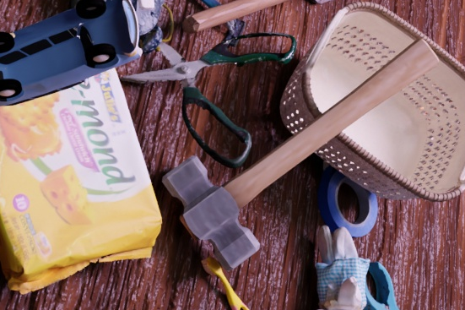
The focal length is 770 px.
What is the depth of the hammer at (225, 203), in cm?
82.1
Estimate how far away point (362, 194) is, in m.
0.98
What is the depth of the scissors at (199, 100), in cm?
81.7
